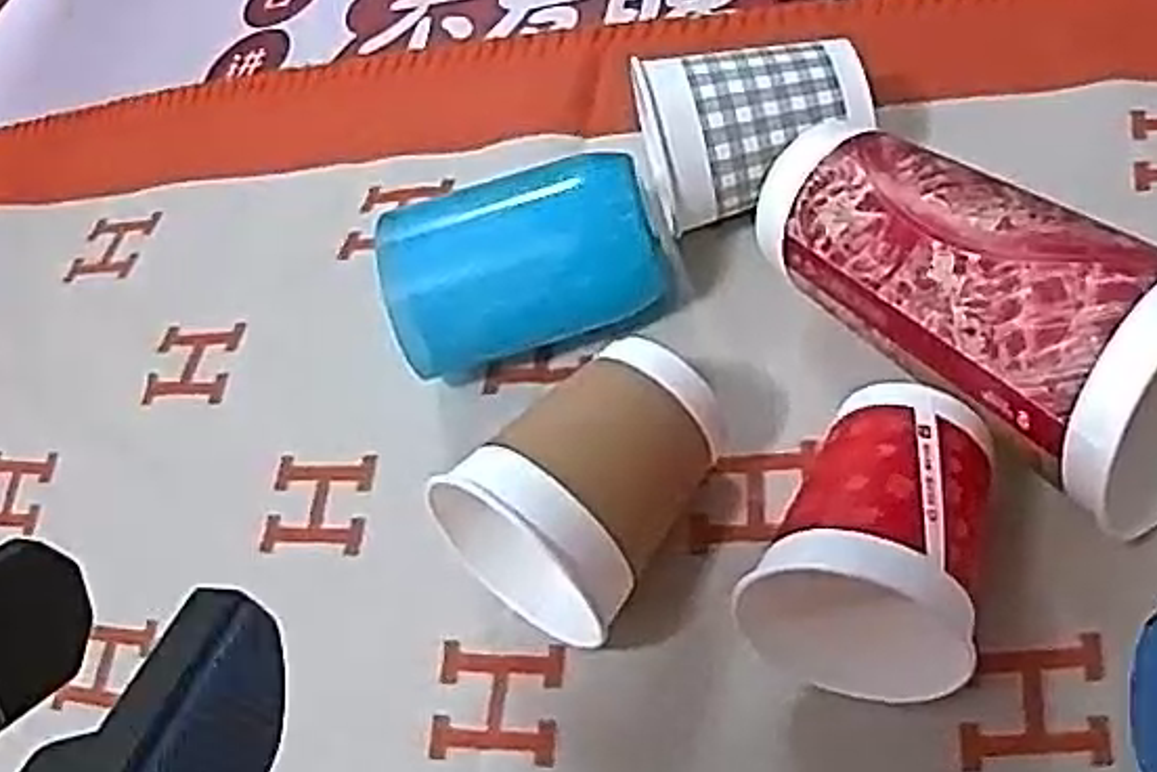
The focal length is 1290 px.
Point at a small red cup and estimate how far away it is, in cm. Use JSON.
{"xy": [872, 559], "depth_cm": 34.9}
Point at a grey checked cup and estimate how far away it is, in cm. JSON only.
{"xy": [757, 112], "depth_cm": 49.8}
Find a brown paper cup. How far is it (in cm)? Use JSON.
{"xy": [579, 496], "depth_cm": 39.6}
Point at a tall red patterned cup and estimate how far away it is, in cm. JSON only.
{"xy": [1019, 296], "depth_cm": 38.5}
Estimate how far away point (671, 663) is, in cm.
41.8
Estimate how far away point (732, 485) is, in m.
0.457
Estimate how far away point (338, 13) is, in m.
0.735
